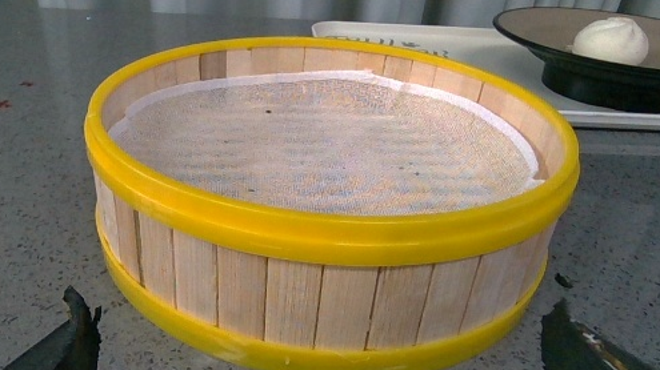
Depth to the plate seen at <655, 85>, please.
41.2 cm.
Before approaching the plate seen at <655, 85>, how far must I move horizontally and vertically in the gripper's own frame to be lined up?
29.5 cm right, 4.6 cm down.
